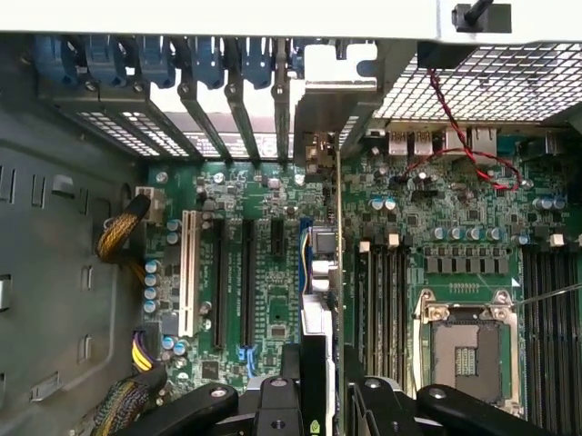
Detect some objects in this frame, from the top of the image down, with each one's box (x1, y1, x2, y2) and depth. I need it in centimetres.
- blue plastic clip: [34, 35, 79, 86]; 13.9 cm
- blue plastic clip: [135, 35, 176, 89]; 13.9 cm
- blue plastic clip: [85, 35, 127, 87]; 13.8 cm
- blue plastic clip: [189, 36, 225, 90]; 14.1 cm
- blue plastic clip: [242, 37, 274, 89]; 14.3 cm
- green motherboard: [144, 151, 582, 417]; 25.4 cm
- blue plastic clip: [238, 347, 247, 362]; 24.1 cm
- blue plastic clip: [246, 348, 255, 379]; 24.8 cm

